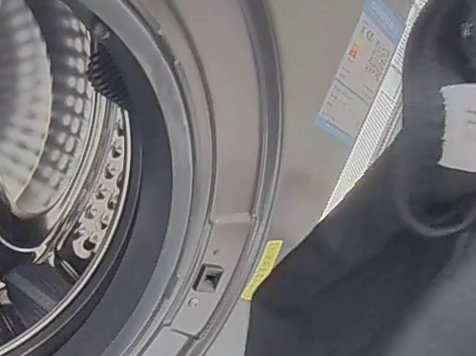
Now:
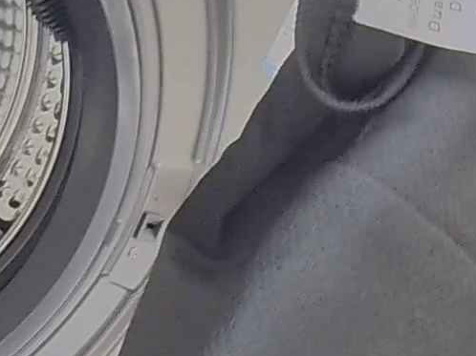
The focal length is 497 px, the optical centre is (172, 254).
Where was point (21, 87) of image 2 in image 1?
[93, 135]
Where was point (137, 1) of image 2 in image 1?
[185, 75]
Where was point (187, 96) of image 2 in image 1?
[241, 154]
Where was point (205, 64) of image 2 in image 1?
[257, 122]
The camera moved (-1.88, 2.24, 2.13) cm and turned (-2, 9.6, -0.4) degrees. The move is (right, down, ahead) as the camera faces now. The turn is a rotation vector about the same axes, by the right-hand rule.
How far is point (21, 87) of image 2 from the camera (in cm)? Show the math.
In image 1: (93, 135)
Lens distortion: too large to triangulate
Estimated depth ≈ 54.2 cm
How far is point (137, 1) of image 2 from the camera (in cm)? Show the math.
In image 1: (185, 75)
Lens distortion: too large to triangulate
Estimated depth ≈ 24.5 cm
